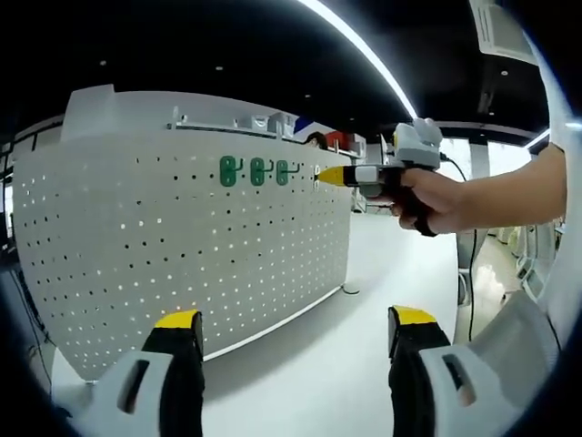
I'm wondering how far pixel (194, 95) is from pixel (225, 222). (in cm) Approx. 293.5 cm
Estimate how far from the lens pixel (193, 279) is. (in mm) Approx. 241 mm
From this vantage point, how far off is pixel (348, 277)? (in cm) Approx. 60.4 cm
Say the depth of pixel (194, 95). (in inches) Approx. 82.2 in
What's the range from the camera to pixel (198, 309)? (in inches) Approx. 9.8 in
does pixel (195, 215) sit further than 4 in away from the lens Yes
